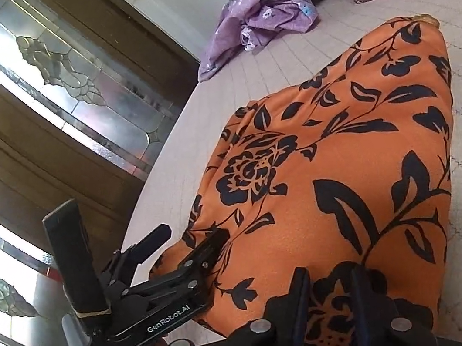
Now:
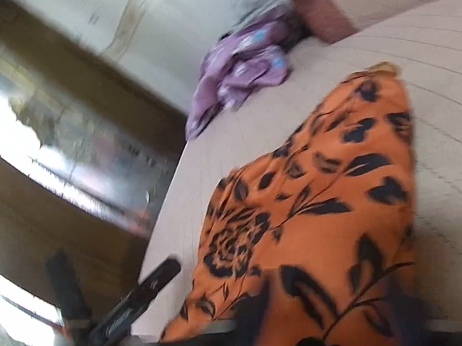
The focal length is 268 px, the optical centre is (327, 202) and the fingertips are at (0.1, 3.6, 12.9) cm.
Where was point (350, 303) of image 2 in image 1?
[393, 220]
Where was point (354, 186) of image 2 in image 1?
[398, 111]
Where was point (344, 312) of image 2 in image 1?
[386, 229]
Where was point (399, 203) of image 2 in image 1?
[442, 133]
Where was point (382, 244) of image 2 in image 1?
[428, 165]
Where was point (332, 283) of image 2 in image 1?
[374, 198]
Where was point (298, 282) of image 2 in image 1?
[334, 198]
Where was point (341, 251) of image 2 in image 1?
[386, 166]
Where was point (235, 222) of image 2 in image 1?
[254, 147]
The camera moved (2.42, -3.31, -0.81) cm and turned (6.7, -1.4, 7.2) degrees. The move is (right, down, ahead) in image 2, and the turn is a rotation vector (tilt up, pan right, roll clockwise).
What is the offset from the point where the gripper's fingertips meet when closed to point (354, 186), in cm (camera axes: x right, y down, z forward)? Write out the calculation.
Match in image 1: (398, 111)
Lens distortion: too large to triangulate
Depth by eye ~ 16.6 cm
Right of the camera = (x - centre x) * depth / focal length = (354 - 327) * 16.6 / 268 = 1.7 cm
Down from the camera = (y - centre y) * depth / focal length = (186 - 202) * 16.6 / 268 = -1.0 cm
Offset = (right, down, depth) - fingertips = (1.7, -1.0, 16.6) - (0.1, 3.6, 12.9) = (1.6, -4.6, 3.7) cm
Between the fingers? no
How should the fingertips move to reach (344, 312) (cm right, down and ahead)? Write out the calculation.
Match in image 1: (386, 229)
Lens distortion: too large to triangulate
Depth by eye ~ 13.0 cm
Right of the camera ~ 0.9 cm
Down from the camera ~ 5.7 cm
Offset = (right, down, depth) - fingertips = (0.9, 5.7, 13.0) - (0.1, 3.6, 12.9) = (0.8, 2.1, 0.1) cm
Between the fingers? no
